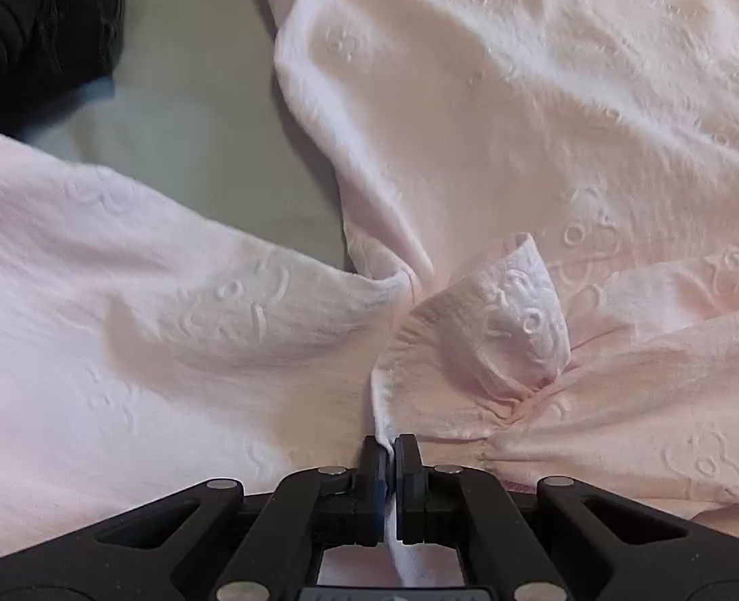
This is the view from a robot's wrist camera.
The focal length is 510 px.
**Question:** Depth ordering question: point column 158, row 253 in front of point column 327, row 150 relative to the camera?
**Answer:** yep

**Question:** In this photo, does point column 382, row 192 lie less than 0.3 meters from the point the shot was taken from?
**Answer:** yep

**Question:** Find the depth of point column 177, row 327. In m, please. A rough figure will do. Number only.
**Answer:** 0.16

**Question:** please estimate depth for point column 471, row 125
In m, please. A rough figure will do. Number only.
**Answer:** 0.21

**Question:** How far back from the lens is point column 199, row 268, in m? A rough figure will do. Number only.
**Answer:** 0.17

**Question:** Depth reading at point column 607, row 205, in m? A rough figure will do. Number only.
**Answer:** 0.19

